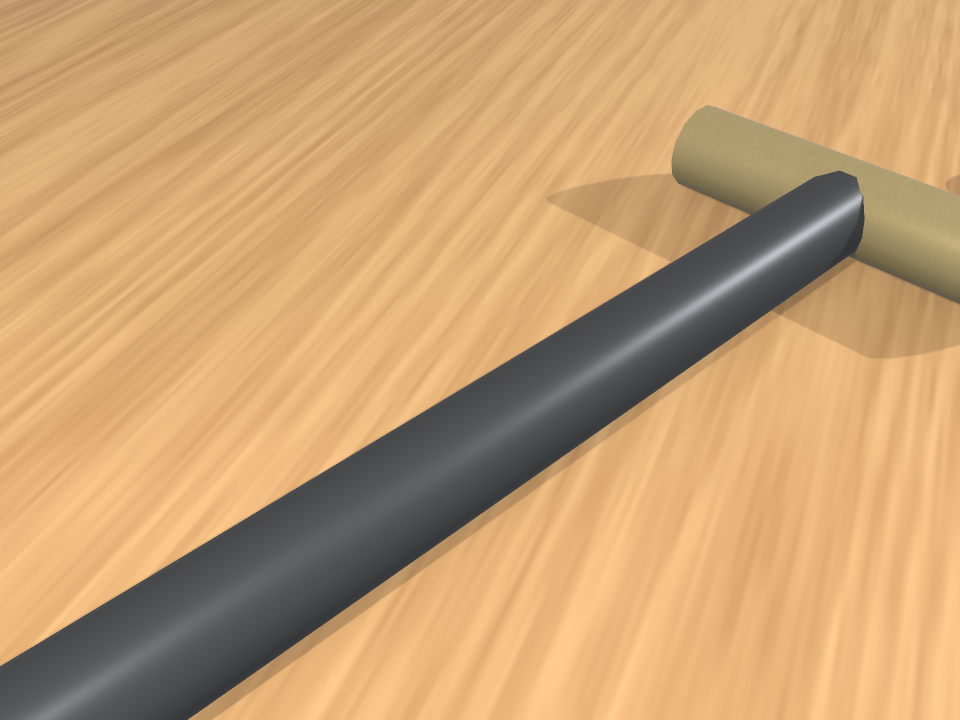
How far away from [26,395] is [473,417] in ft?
0.398

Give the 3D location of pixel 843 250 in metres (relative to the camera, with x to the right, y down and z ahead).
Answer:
(0.101, -0.030, 0.279)

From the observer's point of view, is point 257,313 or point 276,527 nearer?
point 276,527

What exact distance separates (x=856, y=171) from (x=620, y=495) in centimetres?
13.0

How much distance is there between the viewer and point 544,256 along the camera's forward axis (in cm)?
30.2

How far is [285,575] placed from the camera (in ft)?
0.584

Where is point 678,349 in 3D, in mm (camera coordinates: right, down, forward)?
(47, -2, 238)

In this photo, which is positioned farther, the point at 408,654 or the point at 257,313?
the point at 257,313

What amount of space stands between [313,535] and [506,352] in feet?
0.316

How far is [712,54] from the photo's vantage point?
1.402ft

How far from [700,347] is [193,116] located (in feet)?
0.757

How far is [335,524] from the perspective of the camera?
0.186 m

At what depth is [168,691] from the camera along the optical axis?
16.5cm

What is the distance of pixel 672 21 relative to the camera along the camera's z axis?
18.07 inches

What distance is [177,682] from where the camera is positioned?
0.544ft

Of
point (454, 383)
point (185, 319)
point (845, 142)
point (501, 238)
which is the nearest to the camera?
point (454, 383)

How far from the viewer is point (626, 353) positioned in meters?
0.228

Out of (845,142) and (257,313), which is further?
(845,142)

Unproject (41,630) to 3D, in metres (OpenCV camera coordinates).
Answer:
(-0.085, 0.053, 0.197)

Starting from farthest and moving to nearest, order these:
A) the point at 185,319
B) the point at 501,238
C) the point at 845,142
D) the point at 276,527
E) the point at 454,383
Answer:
the point at 845,142 → the point at 501,238 → the point at 185,319 → the point at 454,383 → the point at 276,527

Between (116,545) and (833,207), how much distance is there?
202mm

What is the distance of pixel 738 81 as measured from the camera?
15.94 inches

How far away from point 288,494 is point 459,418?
38 millimetres
